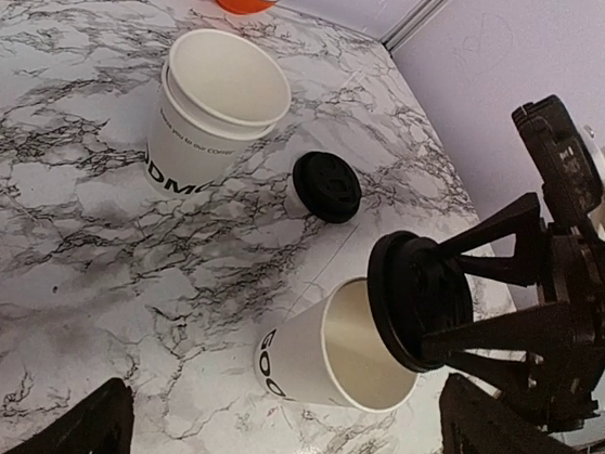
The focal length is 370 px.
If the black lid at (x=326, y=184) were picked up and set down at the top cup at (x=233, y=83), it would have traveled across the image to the left.
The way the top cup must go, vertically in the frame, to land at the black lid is down.
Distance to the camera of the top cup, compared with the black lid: closer.
